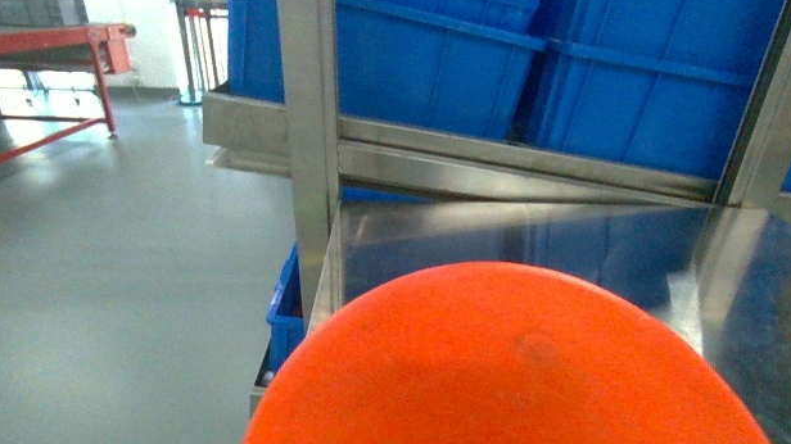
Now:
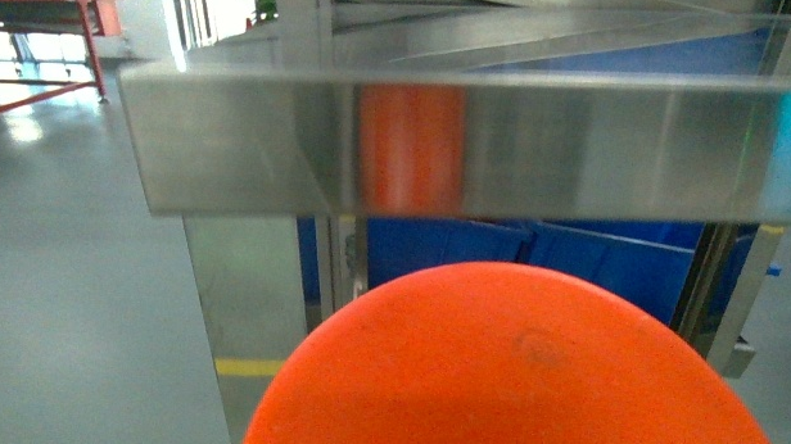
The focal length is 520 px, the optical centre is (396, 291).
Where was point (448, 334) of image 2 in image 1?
moved
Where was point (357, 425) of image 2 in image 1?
moved
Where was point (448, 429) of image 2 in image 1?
moved
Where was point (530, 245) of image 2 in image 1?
hidden
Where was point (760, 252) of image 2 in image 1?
hidden
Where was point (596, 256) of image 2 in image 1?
hidden
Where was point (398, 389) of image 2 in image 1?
moved
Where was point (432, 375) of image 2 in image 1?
moved
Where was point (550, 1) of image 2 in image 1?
[521, 195]
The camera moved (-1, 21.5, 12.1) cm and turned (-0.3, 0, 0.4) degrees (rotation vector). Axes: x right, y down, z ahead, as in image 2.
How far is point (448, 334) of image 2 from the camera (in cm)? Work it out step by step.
Match in image 1: it moved, so can't triangulate
Depth by eye: about 7.8 cm
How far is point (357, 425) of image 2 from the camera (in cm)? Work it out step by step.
Match in image 1: it moved, so can't triangulate
Depth by eye: about 7.2 cm
